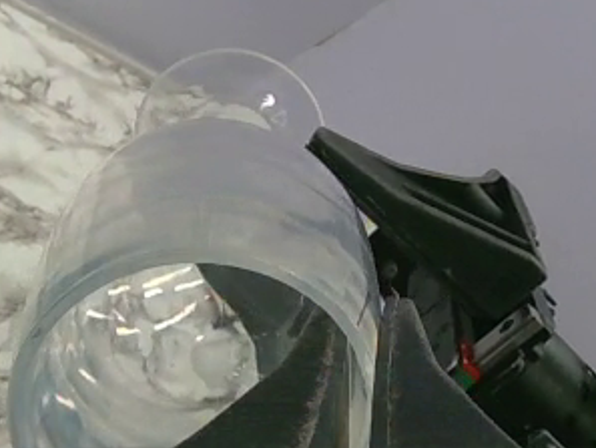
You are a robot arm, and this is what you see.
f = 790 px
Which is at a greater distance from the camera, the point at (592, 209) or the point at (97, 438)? The point at (592, 209).
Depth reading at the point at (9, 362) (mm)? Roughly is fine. 521mm.
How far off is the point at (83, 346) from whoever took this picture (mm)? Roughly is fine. 150mm.
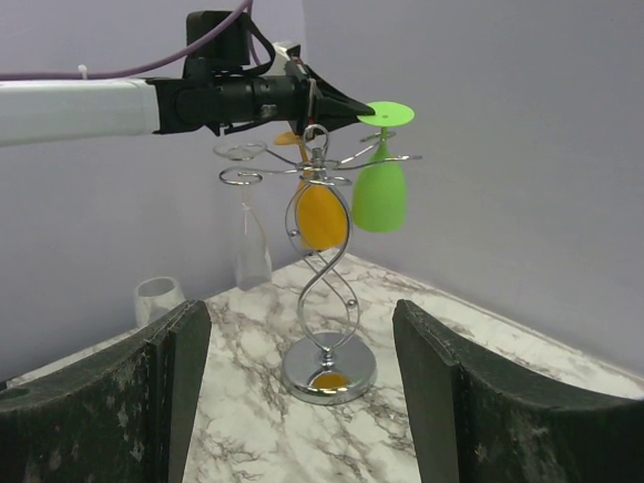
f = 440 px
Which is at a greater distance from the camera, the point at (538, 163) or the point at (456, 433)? The point at (538, 163).
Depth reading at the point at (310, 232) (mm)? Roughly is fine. 653mm.
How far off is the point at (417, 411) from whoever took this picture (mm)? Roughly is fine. 115mm.
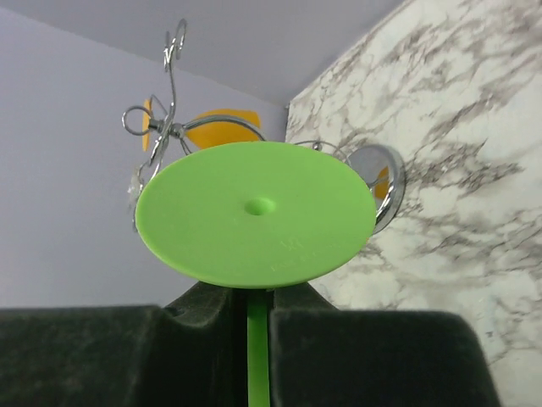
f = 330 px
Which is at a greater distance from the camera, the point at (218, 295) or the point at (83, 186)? The point at (83, 186).
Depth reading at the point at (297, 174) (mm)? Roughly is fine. 114mm.
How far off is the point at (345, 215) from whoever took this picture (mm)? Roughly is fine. 97mm.
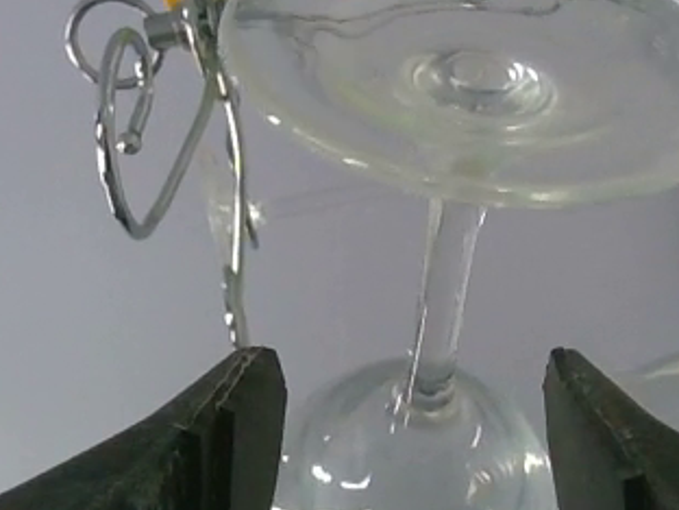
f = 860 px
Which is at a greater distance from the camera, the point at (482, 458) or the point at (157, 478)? The point at (482, 458).
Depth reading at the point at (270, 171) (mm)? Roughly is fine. 698mm.
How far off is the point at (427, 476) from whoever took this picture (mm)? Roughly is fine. 163mm.
